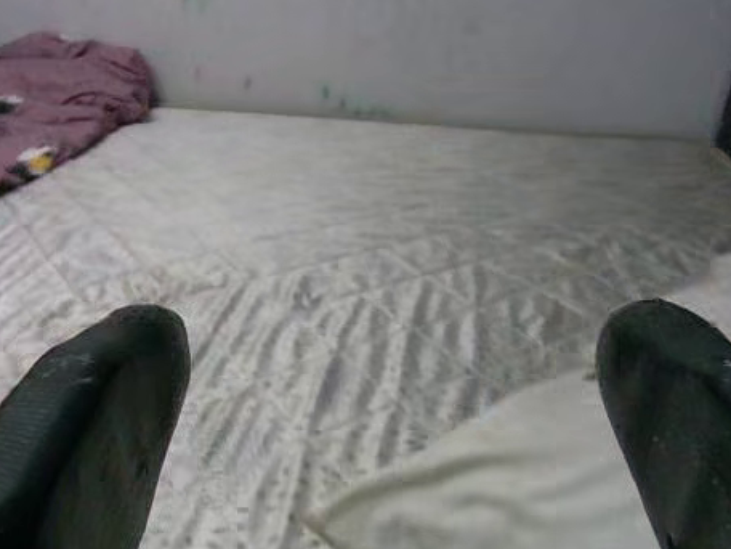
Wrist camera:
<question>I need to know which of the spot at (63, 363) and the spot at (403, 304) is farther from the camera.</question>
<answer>spot at (403, 304)</answer>
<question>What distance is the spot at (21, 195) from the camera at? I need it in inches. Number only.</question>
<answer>40.0</answer>
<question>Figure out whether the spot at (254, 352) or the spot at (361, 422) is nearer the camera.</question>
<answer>spot at (361, 422)</answer>
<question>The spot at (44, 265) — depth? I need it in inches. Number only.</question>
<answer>31.8</answer>
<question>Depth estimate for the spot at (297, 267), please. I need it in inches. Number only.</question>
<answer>32.2</answer>
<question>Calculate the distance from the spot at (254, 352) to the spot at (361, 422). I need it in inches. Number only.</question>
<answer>5.8</answer>
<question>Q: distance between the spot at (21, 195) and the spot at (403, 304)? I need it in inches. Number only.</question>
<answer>25.7</answer>
